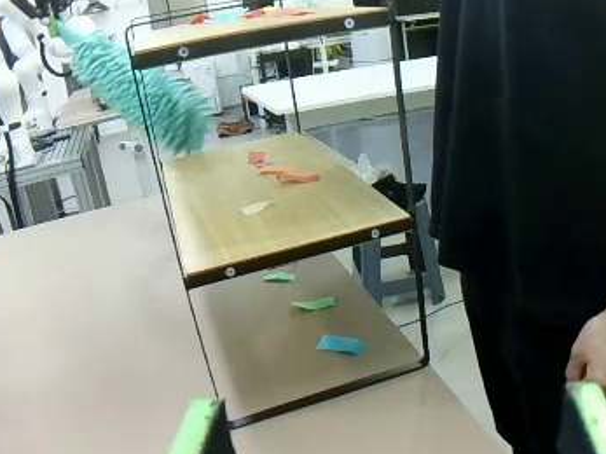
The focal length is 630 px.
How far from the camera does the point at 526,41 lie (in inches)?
23.69

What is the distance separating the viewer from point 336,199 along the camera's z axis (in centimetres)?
60.9

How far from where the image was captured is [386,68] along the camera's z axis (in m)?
2.465

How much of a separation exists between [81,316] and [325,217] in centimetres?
43.0

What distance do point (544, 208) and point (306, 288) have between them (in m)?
0.314

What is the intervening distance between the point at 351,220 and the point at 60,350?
1.409ft

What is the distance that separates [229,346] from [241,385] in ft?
0.258

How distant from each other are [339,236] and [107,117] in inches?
78.87

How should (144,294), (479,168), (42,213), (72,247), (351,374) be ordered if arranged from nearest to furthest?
(351,374)
(479,168)
(144,294)
(72,247)
(42,213)

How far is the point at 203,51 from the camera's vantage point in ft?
1.472

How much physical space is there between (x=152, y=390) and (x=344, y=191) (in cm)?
29.0

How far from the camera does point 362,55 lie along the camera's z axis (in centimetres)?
553.5

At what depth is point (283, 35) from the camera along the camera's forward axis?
45.9cm

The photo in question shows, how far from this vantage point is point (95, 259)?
39.35 inches

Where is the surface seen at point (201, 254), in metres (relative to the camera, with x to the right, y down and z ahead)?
(-0.088, 0.023, 0.541)

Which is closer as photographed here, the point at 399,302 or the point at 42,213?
the point at 399,302

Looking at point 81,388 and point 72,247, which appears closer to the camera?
point 81,388

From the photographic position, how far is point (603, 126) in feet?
1.915

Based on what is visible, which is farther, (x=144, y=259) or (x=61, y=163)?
(x=61, y=163)

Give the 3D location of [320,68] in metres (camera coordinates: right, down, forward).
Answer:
(0.148, -1.485, 5.779)

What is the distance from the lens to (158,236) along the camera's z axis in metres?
1.046

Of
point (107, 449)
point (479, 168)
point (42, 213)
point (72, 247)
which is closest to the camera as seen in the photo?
point (107, 449)

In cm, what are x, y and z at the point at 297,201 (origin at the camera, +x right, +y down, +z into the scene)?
(-0.6, -2.5, 62.7)
